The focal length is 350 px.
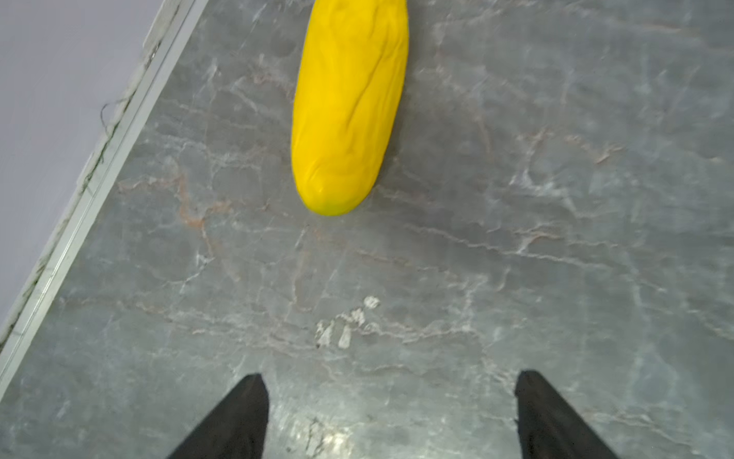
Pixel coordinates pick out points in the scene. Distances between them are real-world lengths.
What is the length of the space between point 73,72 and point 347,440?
24.3cm

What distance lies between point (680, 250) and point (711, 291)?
0.021 meters

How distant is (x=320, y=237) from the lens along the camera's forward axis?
189mm

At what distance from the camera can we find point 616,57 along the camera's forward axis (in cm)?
16.6

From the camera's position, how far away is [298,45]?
19.5 centimetres

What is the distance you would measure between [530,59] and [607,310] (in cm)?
12.3

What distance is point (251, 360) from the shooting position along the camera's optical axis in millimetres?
193

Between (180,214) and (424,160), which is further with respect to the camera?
(180,214)

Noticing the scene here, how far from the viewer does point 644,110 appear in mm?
163

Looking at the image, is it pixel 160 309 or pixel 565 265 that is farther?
pixel 160 309

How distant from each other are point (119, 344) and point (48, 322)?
48mm

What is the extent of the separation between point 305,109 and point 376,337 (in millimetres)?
109

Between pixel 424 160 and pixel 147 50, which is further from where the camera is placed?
pixel 147 50

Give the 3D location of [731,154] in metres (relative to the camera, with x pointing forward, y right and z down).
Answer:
(0.156, 0.175, -0.034)

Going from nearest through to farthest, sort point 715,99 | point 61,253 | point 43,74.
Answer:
point 715,99 → point 43,74 → point 61,253

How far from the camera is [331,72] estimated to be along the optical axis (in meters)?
0.143

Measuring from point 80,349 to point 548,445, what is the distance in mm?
241

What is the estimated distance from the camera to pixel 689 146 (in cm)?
15.9

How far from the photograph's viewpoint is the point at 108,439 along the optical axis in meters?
0.205

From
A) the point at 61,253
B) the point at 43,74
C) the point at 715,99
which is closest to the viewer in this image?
the point at 715,99

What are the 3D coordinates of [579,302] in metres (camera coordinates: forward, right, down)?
(0.166, 0.102, 0.032)

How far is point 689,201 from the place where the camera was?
0.158 m

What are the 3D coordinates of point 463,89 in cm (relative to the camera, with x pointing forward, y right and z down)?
(17.8, 5.2, -7.1)
